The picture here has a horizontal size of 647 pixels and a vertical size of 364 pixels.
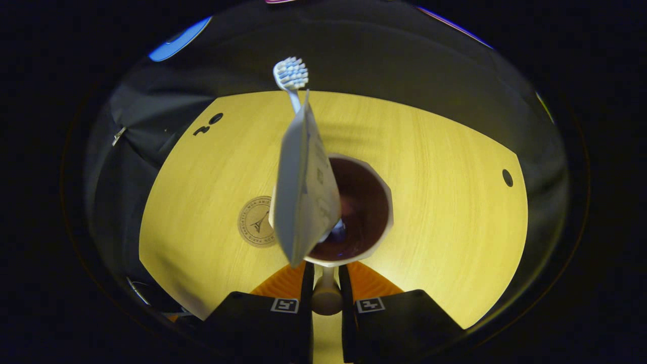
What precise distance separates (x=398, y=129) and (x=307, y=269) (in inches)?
12.44

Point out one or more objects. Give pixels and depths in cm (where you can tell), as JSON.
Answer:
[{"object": "toothbrush", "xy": [290, 76]}, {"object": "white toothpaste tube", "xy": [303, 197]}, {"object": "coaster", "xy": [255, 222], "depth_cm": 24.3}]

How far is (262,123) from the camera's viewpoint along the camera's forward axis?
0.333 meters

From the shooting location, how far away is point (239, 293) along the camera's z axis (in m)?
0.066

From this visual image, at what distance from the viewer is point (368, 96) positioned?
0.320 metres

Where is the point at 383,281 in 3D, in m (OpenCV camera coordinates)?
(0.042, 0.074, 0.090)

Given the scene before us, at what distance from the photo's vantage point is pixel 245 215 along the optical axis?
249 millimetres

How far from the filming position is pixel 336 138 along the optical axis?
29.2 cm

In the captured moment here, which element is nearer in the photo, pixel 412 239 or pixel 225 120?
pixel 412 239

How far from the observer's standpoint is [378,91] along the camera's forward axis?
28.1 centimetres

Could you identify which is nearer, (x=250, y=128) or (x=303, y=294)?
(x=303, y=294)

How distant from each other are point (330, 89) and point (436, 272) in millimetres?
474

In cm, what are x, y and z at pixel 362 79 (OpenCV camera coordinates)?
(8.0, -24.9, 25.7)

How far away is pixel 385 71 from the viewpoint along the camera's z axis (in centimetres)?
21.2

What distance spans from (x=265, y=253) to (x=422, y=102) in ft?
1.475

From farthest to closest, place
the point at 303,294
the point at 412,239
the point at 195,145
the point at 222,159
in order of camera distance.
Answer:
the point at 195,145 > the point at 222,159 > the point at 412,239 > the point at 303,294

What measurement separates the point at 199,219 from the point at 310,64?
16.65 inches

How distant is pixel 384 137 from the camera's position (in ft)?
0.929
